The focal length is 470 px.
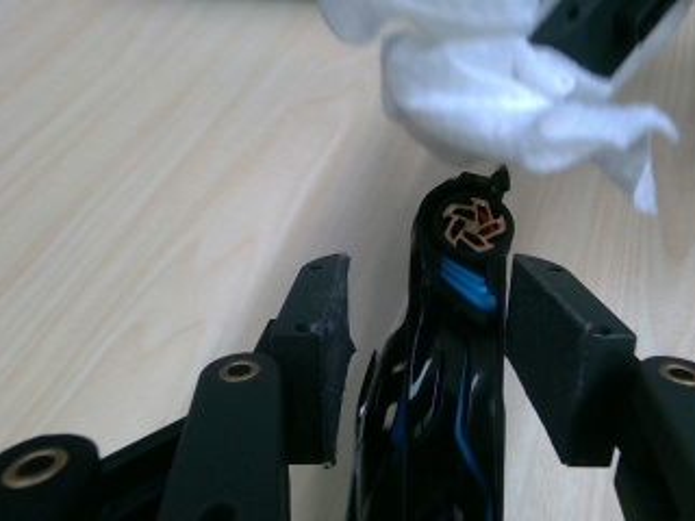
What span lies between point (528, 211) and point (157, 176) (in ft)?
0.55

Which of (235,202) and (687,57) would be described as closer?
(235,202)

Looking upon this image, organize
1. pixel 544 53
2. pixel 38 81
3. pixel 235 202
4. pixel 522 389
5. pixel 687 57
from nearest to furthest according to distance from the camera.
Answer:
pixel 544 53, pixel 522 389, pixel 235 202, pixel 687 57, pixel 38 81

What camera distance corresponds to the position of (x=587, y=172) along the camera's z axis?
0.20 m

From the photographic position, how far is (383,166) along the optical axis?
217 millimetres

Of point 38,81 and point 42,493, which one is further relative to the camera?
point 38,81

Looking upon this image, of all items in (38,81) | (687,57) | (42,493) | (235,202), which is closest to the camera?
(42,493)

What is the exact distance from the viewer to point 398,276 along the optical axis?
18.9 centimetres

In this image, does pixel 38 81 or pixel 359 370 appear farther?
pixel 38 81

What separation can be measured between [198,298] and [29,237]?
0.09m

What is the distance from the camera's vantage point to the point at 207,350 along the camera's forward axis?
0.596 feet

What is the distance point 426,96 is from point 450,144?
1.1 cm

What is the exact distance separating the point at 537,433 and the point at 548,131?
111 mm

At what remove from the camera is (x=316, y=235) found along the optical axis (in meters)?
0.20

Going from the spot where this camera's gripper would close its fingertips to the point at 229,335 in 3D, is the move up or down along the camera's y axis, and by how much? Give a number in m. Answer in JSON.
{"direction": "down", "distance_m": 0.021}

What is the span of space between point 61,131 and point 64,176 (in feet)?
0.10

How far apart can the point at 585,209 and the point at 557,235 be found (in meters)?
0.02

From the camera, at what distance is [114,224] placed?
0.21 m

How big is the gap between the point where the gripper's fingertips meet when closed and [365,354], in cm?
7.0

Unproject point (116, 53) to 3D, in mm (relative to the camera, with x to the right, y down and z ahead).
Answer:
(-128, -115, 272)

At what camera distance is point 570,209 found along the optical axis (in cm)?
19.6

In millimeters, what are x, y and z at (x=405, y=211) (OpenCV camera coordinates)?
(25, -21, 203)

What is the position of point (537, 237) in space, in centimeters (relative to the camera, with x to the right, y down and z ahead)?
(8.0, -1.0, 19.2)

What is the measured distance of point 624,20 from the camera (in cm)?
9.4

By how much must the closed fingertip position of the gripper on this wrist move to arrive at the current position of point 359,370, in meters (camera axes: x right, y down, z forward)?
(-0.015, 0.033, 0.060)

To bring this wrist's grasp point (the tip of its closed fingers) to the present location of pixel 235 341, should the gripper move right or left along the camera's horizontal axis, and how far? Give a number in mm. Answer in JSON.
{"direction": "left", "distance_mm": 61}

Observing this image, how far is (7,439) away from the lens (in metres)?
0.17
